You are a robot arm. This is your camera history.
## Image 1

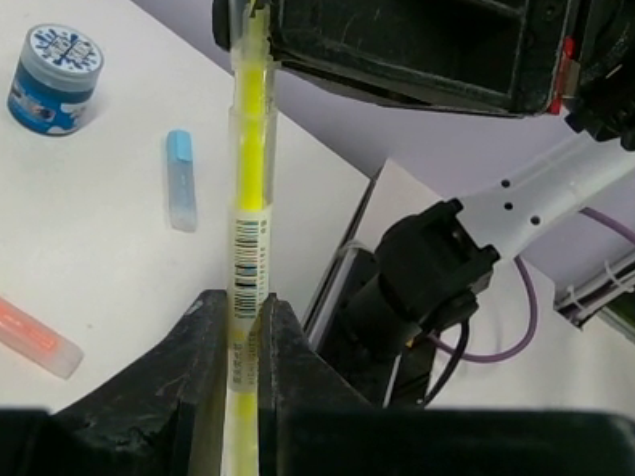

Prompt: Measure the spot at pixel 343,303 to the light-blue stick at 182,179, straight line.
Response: 0.186 meters or so.

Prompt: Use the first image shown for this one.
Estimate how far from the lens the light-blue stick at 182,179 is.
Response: The camera is 0.573 meters from the light-blue stick at 182,179.

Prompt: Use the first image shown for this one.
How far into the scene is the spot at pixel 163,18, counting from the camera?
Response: That's 0.782 meters.

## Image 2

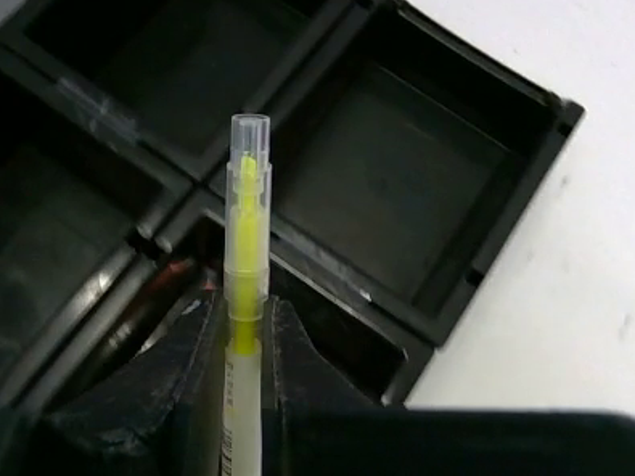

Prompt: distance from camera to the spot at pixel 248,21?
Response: Roughly 0.383 meters from the viewpoint.

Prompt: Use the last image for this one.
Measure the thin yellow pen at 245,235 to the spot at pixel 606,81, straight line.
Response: About 0.350 meters.

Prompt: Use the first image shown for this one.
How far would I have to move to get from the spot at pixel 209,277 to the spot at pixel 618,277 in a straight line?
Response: They're about 0.508 meters apart.

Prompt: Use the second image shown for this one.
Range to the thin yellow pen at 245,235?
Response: Around 0.141 meters.

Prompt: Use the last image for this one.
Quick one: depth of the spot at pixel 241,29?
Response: Depth: 0.380 meters.

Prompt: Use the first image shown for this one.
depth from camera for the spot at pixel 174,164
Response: 0.581 meters, roughly.

